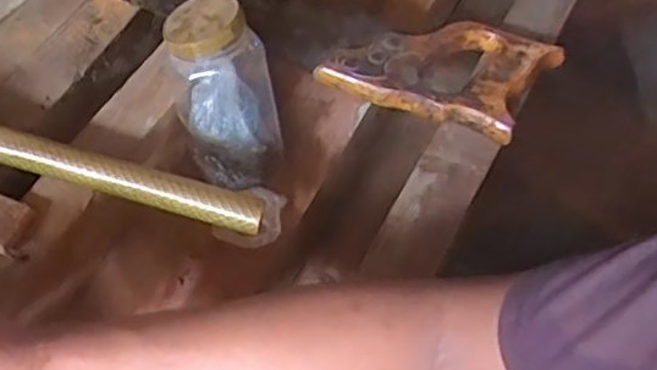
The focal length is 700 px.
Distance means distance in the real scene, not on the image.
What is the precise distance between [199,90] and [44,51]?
158 mm

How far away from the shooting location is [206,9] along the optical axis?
52.7 centimetres

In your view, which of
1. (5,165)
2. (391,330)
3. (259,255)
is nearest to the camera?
(391,330)

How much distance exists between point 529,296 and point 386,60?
29.2 centimetres

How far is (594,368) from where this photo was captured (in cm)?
34.8

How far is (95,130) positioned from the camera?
0.55 m

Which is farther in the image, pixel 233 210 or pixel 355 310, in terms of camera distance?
pixel 233 210

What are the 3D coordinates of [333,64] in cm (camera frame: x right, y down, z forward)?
(0.2, -10.3, 61.2)

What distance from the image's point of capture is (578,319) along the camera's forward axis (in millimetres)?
355

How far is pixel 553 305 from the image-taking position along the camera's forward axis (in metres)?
0.37

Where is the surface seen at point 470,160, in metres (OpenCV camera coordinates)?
(0.110, -0.019, 0.594)

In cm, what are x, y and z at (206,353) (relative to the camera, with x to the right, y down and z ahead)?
(-7.1, 9.8, 39.7)

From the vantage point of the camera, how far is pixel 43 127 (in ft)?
1.89

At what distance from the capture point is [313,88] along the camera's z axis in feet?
2.19

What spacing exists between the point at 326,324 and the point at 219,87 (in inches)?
9.59

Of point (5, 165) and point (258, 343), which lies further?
point (5, 165)

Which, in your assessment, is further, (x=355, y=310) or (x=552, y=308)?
(x=355, y=310)

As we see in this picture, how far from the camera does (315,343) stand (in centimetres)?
40.1

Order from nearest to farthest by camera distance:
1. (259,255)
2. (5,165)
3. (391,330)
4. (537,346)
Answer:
(537,346) → (391,330) → (5,165) → (259,255)

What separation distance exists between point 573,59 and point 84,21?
68.2 cm

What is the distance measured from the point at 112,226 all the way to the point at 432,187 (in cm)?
25.7

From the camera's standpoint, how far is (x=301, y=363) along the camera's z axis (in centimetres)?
40.2

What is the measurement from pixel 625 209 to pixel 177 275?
0.92m
